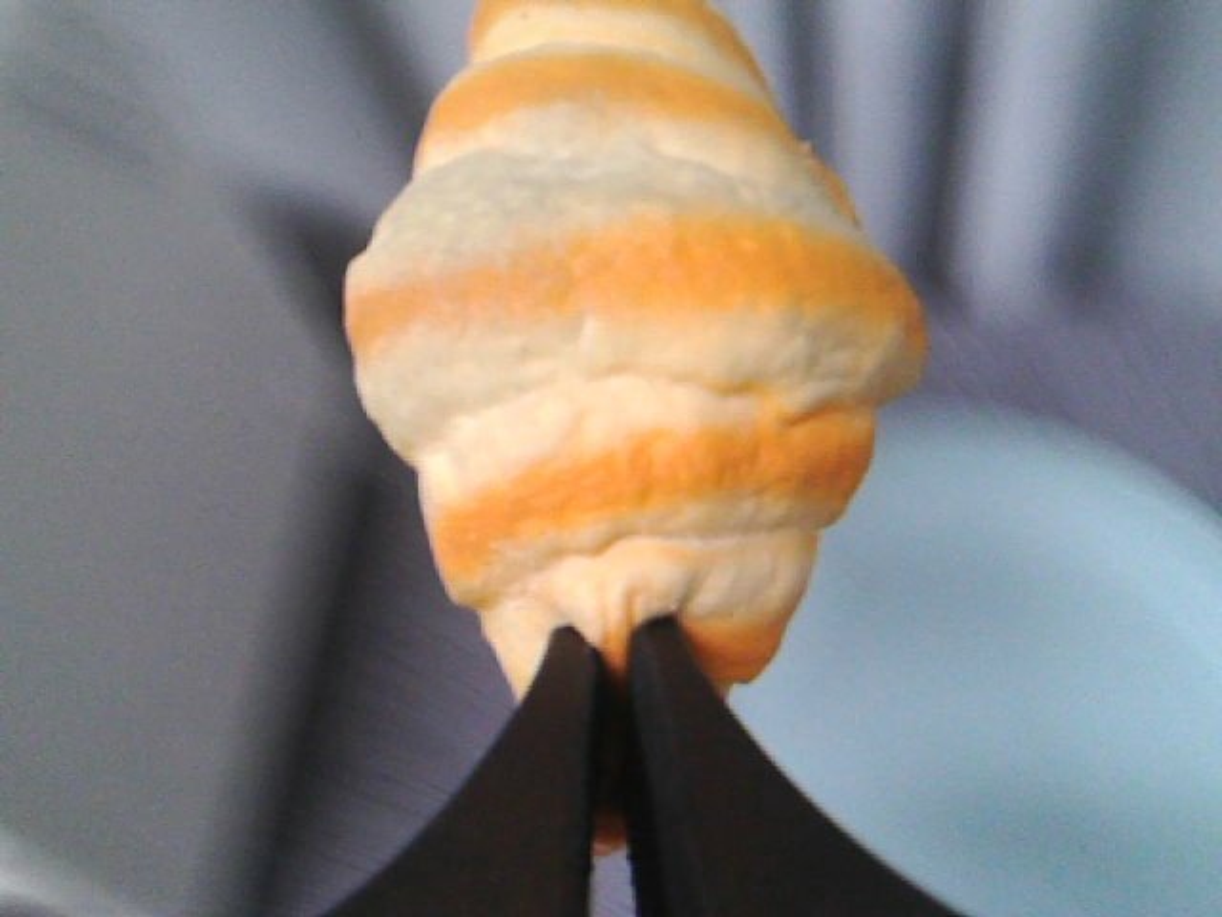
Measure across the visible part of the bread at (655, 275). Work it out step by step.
True size ≈ 8.2 cm
Edge pixels: (484, 627), (757, 69)
Apparent size = sqrt((757 - 484)^2 + (627 - 69)^2) = 621 px
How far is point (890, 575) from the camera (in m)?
0.327
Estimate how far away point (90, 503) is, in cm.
21.4
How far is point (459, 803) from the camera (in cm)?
7.6
